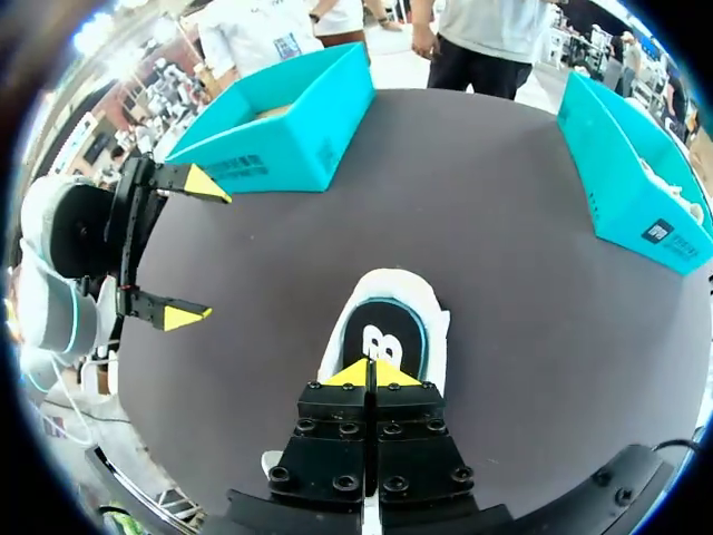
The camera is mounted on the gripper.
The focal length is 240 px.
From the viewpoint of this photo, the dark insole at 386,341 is 0.149 meters away.
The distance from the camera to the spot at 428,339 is 0.140 meters.
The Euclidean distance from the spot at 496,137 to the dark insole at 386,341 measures 0.375 meters.
